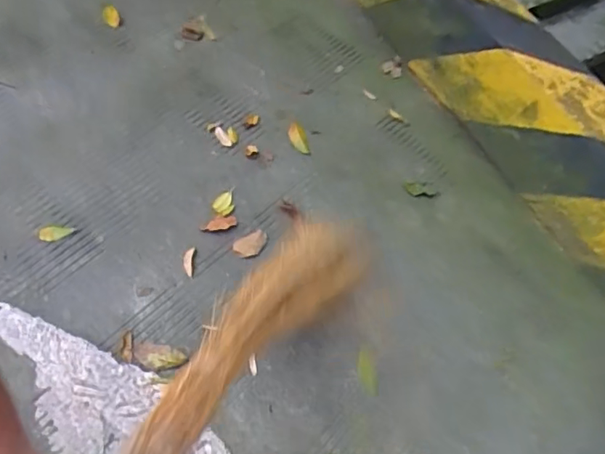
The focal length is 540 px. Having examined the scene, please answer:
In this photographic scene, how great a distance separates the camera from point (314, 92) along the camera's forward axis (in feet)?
6.072

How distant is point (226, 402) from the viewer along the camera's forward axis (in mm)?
1250

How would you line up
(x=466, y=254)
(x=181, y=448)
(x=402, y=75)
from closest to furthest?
(x=181, y=448)
(x=466, y=254)
(x=402, y=75)

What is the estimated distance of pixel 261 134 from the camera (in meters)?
1.649

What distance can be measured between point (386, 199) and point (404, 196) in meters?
0.074

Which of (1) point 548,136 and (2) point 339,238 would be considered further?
(1) point 548,136

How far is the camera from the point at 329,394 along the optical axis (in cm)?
129.1

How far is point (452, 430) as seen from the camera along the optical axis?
1.413 metres

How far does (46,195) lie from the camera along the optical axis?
1.372 m

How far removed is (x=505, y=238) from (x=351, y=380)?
29.68 inches

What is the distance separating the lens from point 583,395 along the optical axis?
1.576 m

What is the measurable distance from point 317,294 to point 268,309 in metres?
0.257

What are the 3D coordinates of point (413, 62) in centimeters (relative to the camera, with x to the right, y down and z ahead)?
(40.5, -61.0, 207.8)

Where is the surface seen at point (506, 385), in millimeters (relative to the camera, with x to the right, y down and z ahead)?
(556, 438, 1535)

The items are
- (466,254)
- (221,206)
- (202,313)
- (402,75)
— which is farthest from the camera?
(402,75)

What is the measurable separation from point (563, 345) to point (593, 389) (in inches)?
5.37

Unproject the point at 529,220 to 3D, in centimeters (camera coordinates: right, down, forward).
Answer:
(73.2, -1.9, 184.1)

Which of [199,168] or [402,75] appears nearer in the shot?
[199,168]

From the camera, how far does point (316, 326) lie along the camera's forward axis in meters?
1.340

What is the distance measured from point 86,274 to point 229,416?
48.9 centimetres

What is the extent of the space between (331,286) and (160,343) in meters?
0.449

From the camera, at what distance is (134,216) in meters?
1.412

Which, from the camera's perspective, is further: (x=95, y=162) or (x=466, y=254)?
(x=466, y=254)
